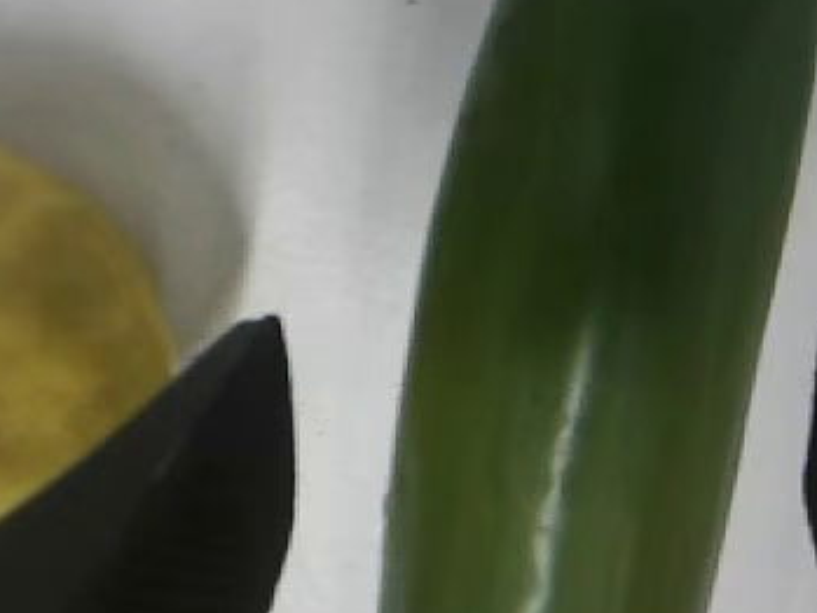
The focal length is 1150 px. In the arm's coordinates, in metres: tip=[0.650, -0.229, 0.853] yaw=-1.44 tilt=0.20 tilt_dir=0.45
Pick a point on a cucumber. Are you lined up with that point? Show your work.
Cucumber: pixel (612, 267)
Where the gripper would land: (554, 340)
Gap right in the picture ≈ 0.007 m
Gap up in the picture ≈ 0.008 m
Picture right, in the arm's axes = (cos(yaw), sin(yaw)) = (cos(-1.44), sin(-1.44)) = (0.130, -0.991)
Picture up, in the arm's axes = (-sin(yaw), cos(yaw)) = (0.991, 0.130)
Move = gap right * picture right + gap up * picture up = 0.007 * (0.130, -0.991) + 0.008 * (0.991, 0.130) = (0.009, -0.006) m
Goal = tip + move = (0.650, -0.229) + (0.009, -0.006) = (0.659, -0.235) m
Distance to move = sqrt(0.009^2 + (-0.006)^2) = 0.011 m
Lined up (within 0.02 m)? 0.011 < 0.02, so yes
